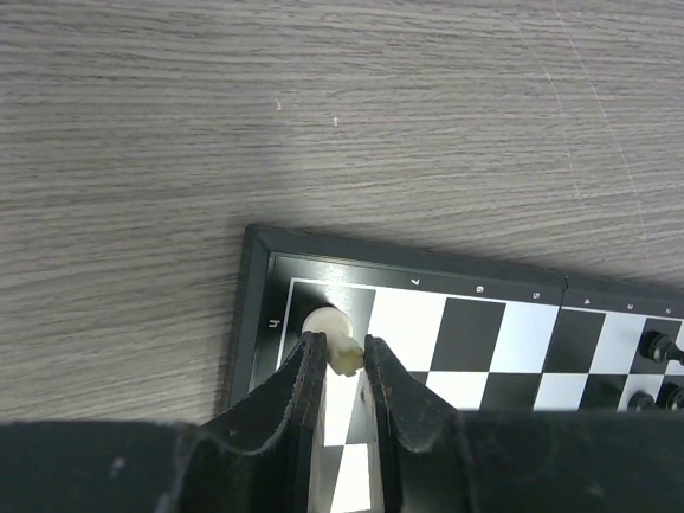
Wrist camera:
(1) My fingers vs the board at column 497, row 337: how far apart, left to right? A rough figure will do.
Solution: 7 cm to the right
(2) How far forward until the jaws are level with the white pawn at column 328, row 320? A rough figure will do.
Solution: 1 cm
